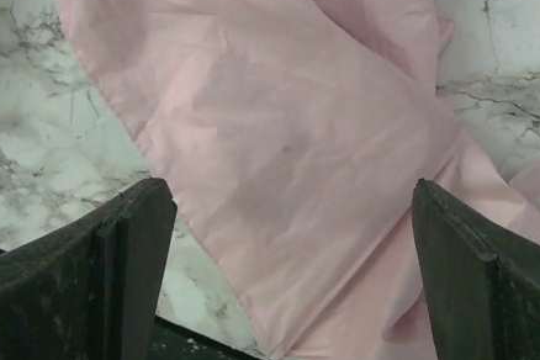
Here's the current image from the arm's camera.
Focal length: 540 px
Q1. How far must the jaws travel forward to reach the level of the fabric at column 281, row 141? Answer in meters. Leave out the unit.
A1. 0.057

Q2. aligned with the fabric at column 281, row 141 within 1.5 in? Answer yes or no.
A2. no

